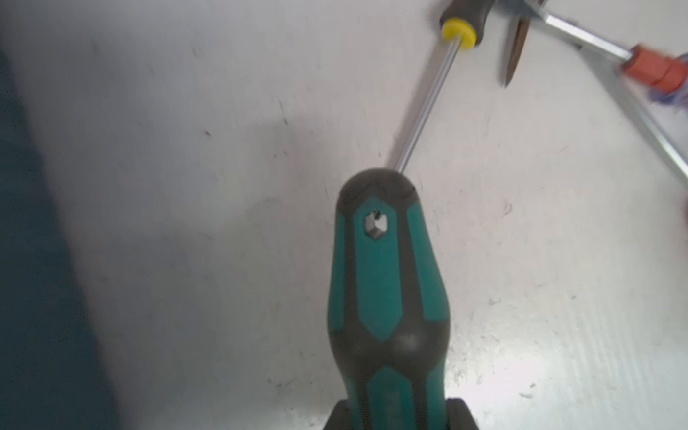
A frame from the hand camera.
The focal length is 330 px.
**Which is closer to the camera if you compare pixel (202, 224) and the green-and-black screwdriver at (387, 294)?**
The green-and-black screwdriver at (387, 294).

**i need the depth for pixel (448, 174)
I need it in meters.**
0.132 meters.

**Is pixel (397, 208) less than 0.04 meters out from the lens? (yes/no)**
No.

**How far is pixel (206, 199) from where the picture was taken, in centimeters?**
13.0 centimeters.

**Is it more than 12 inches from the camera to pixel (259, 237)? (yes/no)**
No.

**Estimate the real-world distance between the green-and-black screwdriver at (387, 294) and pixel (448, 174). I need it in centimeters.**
7.8 centimeters.

